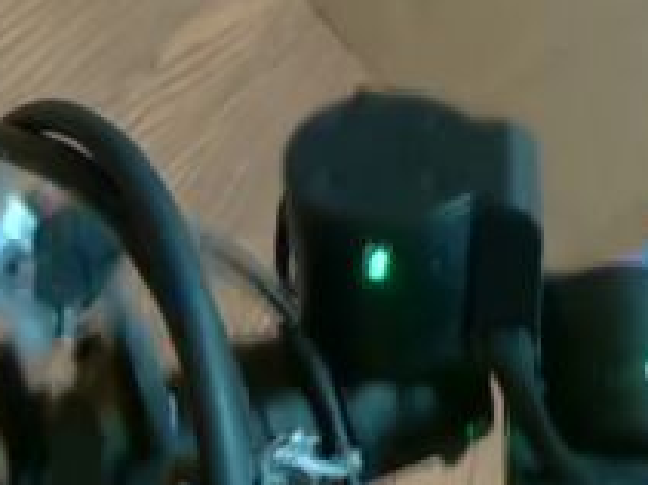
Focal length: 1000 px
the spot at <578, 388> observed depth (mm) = 310
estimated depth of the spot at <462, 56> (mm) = 927
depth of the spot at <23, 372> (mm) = 326
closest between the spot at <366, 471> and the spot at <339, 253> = spot at <339, 253>
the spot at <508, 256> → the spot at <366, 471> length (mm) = 83
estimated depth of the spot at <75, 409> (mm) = 275
